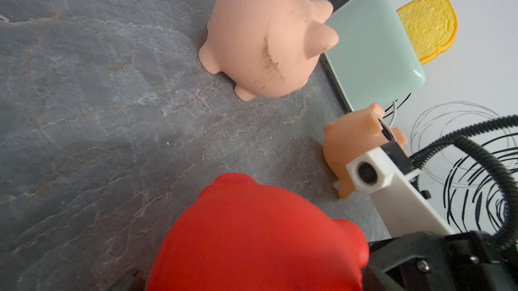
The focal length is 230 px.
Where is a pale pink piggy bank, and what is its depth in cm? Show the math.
Pixel: (268, 33)
Endpoints: (216, 2), (313, 69)
Span in the image = √((313 − 216)² + (69 − 2)²) = 118 px
Actual span ≈ 10.5 cm
Distance from the camera = focal length × actual span ÷ span in the image = 230 × 10.5 ÷ 118 = 20.5 cm
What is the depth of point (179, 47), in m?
0.22
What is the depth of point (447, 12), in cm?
43.8
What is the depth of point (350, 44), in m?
0.50
